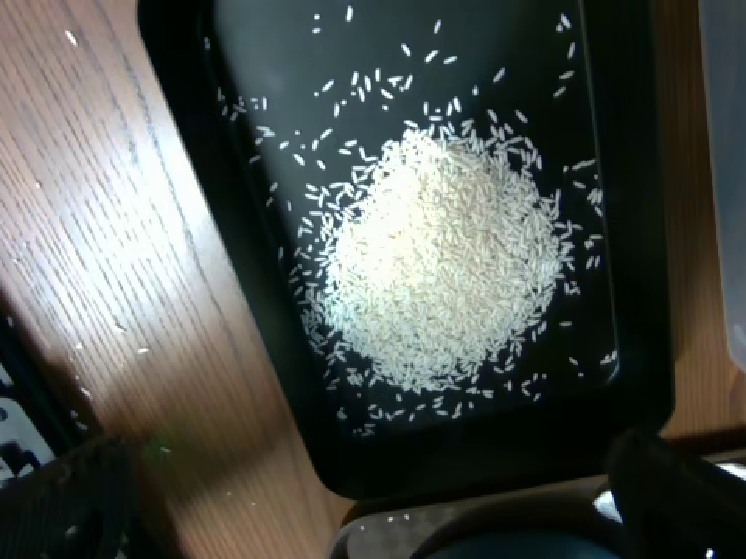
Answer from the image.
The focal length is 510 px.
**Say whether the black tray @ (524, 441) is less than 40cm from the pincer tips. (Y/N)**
Y

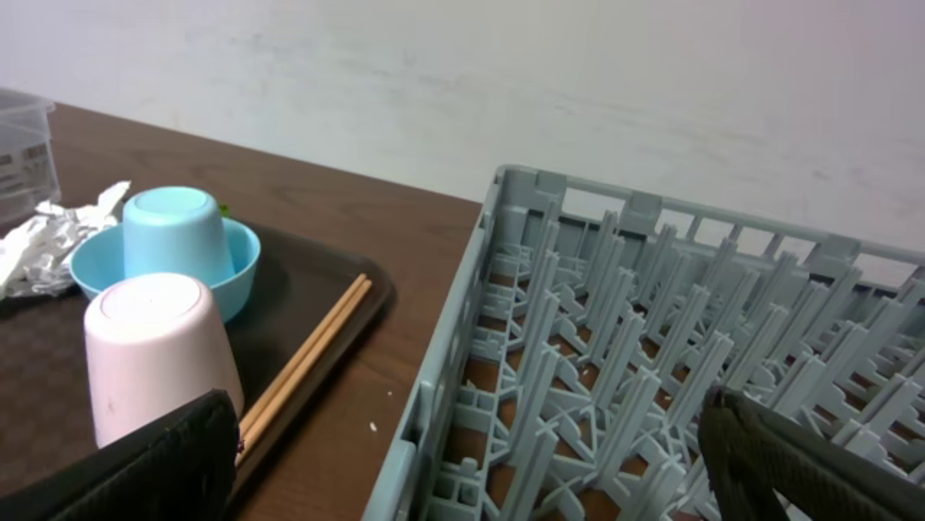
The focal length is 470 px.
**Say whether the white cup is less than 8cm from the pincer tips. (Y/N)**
N

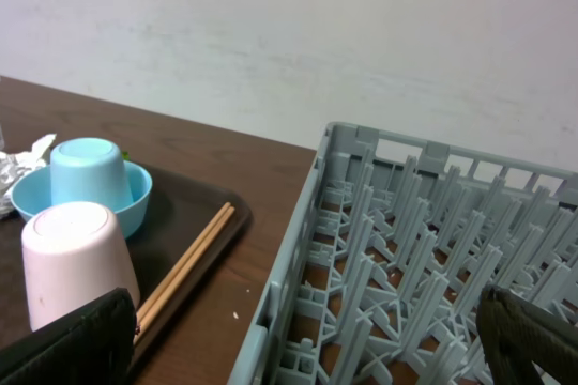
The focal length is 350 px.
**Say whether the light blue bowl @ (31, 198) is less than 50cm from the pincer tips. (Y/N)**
Y

